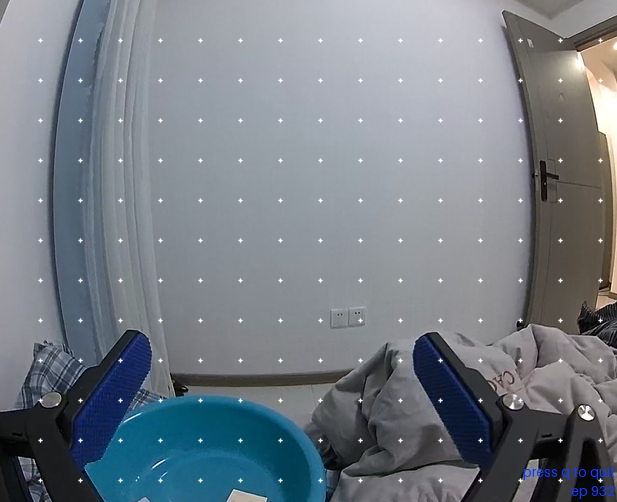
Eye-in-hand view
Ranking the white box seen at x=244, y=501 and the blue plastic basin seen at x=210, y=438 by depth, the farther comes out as the blue plastic basin.
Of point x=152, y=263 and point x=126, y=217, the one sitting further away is point x=152, y=263.
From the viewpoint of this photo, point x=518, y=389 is 13 in away.
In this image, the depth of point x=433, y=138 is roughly 55 in.
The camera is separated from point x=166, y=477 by 15 in.
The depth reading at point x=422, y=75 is 53 in.
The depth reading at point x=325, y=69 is 50 in.
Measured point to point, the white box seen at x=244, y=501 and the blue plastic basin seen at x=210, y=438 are 6 in apart.
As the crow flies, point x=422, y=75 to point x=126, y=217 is 58 in.
